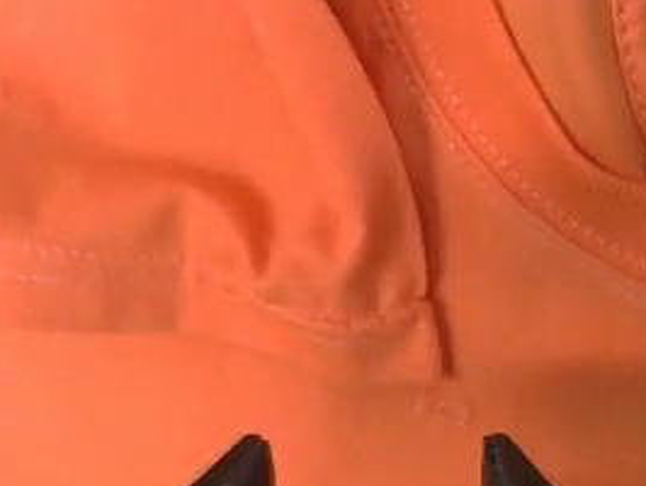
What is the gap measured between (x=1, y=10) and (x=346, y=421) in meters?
0.127

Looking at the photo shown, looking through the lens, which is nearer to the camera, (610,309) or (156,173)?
(610,309)

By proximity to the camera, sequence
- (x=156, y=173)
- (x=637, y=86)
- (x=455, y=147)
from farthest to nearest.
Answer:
(x=156, y=173) > (x=455, y=147) > (x=637, y=86)

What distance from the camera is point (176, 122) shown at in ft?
0.721

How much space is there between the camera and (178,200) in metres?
0.223

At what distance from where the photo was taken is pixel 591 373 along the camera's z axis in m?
0.183

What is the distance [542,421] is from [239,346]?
0.239ft

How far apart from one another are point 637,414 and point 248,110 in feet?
0.338

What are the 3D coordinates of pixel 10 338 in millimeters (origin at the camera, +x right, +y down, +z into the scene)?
(-81, 26, 255)

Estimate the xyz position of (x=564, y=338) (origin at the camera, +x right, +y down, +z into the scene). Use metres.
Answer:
(0.048, 0.019, 0.185)

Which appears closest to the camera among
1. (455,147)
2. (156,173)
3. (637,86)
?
(637,86)

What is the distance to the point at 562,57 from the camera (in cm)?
17.7

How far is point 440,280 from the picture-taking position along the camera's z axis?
0.642ft

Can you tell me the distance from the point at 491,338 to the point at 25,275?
0.114 metres

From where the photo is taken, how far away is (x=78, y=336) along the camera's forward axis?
0.799ft

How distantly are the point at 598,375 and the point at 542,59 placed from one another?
0.061m

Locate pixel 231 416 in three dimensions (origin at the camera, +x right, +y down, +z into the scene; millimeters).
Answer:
(-21, 41, 226)

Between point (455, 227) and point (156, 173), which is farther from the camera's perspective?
point (156, 173)

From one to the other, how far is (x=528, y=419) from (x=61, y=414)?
0.125 meters

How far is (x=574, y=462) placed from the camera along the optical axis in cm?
18.7

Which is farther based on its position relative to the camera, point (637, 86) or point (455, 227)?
point (455, 227)

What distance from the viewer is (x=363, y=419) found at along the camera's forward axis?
0.209 meters

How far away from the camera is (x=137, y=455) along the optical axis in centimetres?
24.2
